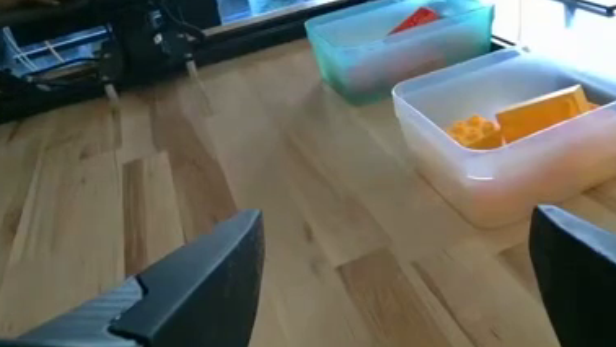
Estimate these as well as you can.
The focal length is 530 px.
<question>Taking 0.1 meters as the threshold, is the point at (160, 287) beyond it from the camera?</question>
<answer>nope</answer>
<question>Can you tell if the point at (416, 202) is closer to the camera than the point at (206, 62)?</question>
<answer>yep</answer>
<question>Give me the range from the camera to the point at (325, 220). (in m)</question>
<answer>0.393 meters</answer>
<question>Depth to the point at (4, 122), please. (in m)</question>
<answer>0.693 meters</answer>
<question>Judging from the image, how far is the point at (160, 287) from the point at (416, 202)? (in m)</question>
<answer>0.328 meters</answer>
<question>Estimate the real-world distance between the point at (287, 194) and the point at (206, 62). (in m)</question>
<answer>0.376 meters</answer>
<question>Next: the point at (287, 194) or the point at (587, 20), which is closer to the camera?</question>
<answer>the point at (287, 194)</answer>
